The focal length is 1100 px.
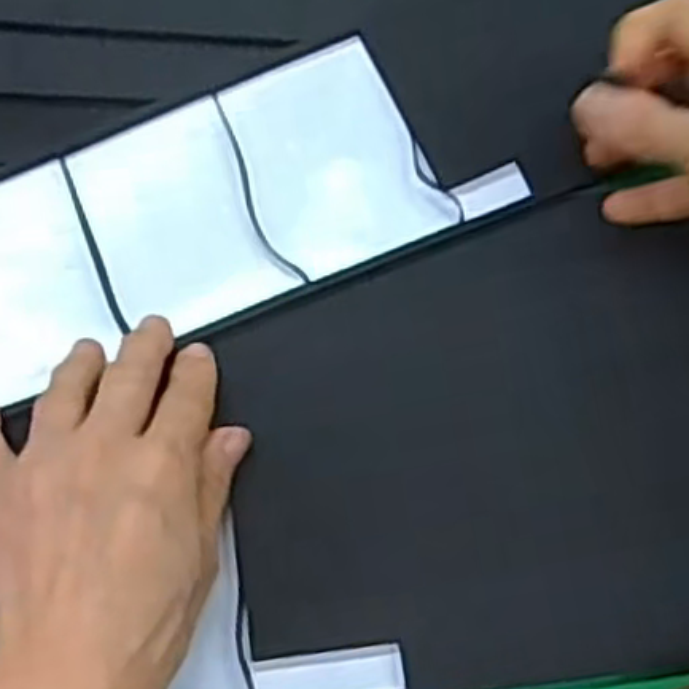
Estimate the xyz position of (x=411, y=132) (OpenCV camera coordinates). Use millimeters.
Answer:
(26, -84, 437)

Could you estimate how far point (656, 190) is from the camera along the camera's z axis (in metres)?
0.41

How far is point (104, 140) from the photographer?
1.404 ft

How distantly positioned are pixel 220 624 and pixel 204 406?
7.2 cm

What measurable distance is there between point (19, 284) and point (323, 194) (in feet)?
0.39

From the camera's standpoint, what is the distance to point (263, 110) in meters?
0.43

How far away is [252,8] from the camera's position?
45.4cm

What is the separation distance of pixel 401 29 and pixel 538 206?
0.316 feet

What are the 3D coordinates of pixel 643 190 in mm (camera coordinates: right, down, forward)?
(112, -58, 415)

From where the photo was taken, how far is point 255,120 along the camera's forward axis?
43.2cm

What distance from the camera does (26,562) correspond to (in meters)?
0.32

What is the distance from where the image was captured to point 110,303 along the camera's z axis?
407 millimetres

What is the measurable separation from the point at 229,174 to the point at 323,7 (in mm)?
88

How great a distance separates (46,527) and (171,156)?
0.548 ft

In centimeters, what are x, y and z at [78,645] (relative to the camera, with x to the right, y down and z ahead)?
(-7.1, 8.1, 29.5)

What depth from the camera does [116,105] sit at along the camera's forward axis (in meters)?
0.43

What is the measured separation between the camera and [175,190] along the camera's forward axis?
0.42m

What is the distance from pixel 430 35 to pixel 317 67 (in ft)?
0.17
